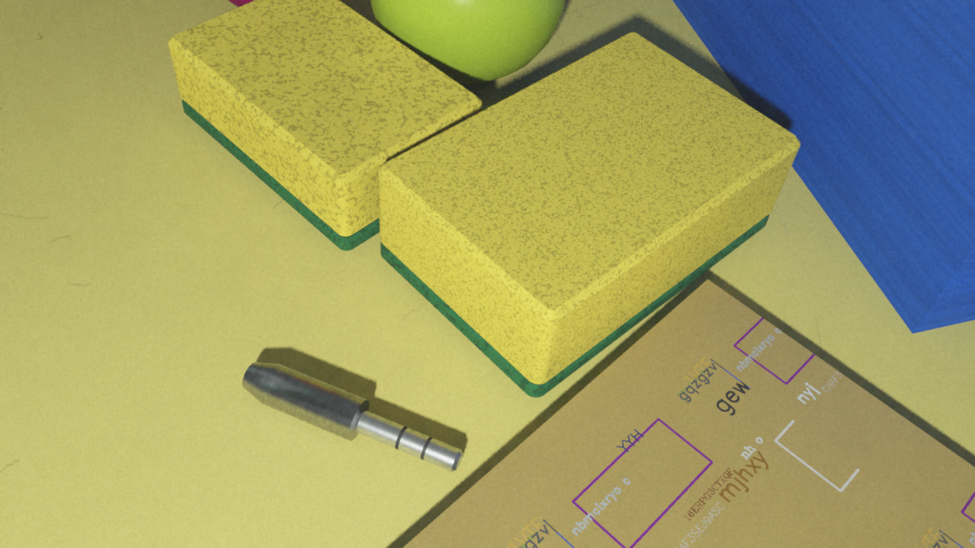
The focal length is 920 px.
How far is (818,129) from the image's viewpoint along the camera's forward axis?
1.049ft

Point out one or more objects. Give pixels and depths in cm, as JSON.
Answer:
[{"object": "plug", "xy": [340, 412], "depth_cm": 24.5}]

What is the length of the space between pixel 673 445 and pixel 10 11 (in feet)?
1.013

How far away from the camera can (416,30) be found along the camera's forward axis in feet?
1.046

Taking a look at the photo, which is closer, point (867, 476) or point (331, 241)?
point (867, 476)

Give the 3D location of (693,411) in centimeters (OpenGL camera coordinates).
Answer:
(5.7, -3.8, -25.6)

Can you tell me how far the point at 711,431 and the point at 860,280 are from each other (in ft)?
0.299

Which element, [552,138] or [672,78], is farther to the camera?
[672,78]

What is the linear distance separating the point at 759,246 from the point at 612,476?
111mm

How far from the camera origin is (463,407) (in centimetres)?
26.2

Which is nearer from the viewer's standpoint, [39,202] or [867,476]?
[867,476]

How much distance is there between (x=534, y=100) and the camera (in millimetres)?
291

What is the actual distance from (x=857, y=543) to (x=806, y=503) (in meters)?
0.015

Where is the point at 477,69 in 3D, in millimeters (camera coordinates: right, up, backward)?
(-4, 73, -329)

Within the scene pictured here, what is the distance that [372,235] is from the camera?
0.300 metres

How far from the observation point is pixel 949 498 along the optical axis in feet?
0.798

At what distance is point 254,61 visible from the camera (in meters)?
0.305

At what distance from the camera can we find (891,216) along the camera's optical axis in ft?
0.954
